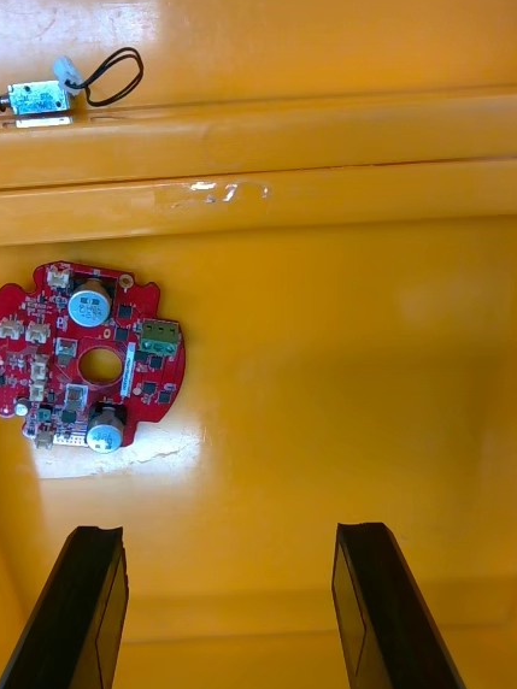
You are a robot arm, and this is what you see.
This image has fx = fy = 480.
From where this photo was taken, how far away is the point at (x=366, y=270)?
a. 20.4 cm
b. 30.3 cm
a
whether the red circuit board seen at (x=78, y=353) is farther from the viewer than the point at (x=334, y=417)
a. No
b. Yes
a
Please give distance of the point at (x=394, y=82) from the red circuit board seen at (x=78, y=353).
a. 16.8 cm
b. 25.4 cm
a
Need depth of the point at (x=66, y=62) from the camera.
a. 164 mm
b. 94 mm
a
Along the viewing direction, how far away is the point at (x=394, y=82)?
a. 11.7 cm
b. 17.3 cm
b
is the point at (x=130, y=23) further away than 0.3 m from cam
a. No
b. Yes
a
